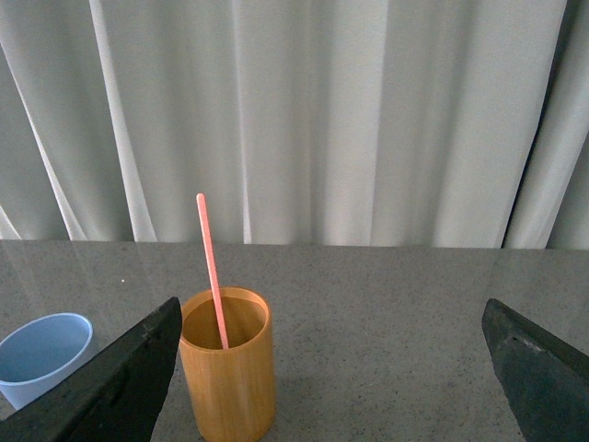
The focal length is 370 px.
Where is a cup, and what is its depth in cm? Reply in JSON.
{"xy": [230, 381], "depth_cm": 29.3}
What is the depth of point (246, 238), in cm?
66.1
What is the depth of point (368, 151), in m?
0.560
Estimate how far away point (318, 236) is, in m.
0.668
